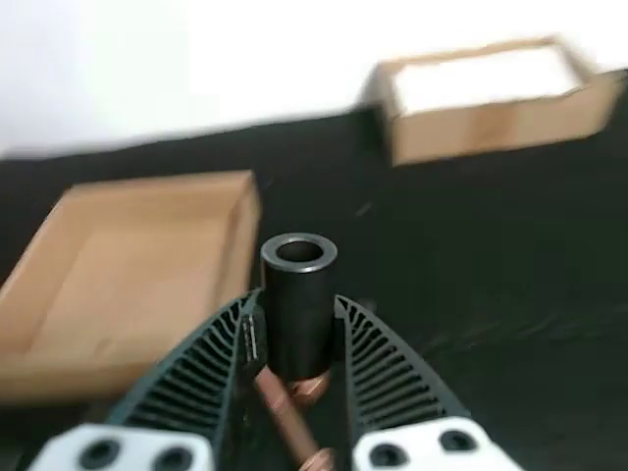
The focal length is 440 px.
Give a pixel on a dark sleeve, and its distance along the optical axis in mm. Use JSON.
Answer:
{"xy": [297, 295], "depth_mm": 114}

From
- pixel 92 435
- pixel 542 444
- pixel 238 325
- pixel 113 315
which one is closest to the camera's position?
pixel 92 435

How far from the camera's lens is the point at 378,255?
0.339 meters

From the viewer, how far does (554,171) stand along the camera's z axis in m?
0.384

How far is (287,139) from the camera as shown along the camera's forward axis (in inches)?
18.70

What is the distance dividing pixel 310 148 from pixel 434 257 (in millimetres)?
187

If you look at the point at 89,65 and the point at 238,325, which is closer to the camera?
the point at 238,325

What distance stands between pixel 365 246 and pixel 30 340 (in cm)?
25.1

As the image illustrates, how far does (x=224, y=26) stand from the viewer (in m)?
0.428

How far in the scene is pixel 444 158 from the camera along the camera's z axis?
1.361 ft

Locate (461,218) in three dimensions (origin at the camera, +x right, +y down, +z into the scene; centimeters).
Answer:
(12.2, -0.9, 35.5)

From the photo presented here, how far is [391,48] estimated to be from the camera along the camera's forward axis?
17.72 inches

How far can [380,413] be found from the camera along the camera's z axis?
0.087m

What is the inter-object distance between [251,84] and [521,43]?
279mm

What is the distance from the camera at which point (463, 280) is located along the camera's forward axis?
1.027 feet

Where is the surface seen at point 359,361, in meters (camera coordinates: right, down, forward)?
(0.012, 0.030, 0.103)

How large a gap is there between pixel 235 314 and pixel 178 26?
386mm

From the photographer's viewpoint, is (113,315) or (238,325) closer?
(238,325)
